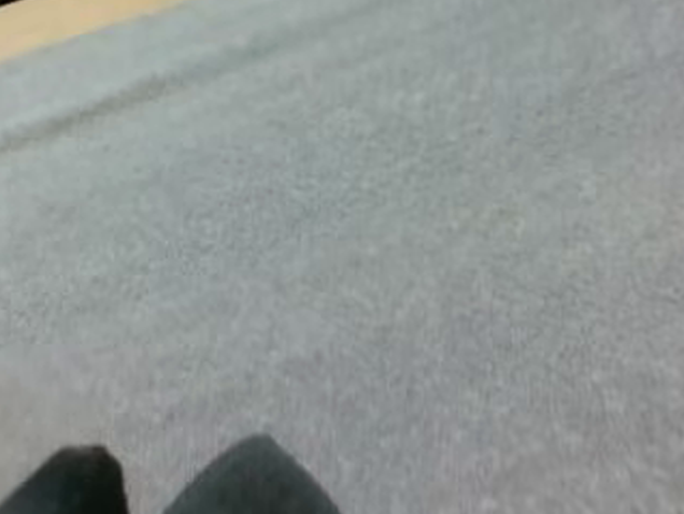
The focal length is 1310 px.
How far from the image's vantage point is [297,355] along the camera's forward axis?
1.461 feet

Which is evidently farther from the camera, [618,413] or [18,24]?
[18,24]

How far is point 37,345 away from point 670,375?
0.221 metres

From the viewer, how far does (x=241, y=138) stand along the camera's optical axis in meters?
0.534

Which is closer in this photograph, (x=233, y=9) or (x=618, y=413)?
(x=618, y=413)

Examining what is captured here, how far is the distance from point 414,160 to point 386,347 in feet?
0.309

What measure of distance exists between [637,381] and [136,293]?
0.606 feet

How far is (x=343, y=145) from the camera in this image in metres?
0.518

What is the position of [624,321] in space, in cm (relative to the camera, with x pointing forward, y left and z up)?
(42.6, -9.2, -2.1)

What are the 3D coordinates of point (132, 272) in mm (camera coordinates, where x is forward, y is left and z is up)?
(491, 78, -5)

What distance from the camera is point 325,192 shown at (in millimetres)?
501

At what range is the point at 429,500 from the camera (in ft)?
1.295

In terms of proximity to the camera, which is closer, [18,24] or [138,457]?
[138,457]

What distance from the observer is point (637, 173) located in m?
0.473

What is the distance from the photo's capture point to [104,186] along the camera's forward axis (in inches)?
20.89

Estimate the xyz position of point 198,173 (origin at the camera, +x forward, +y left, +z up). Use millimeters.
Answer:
(524, 57, 34)

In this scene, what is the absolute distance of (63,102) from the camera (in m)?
0.574

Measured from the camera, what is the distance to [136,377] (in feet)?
1.489

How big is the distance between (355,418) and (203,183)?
140 millimetres

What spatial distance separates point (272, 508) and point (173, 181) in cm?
16.8

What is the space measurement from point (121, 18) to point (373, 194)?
0.192 m
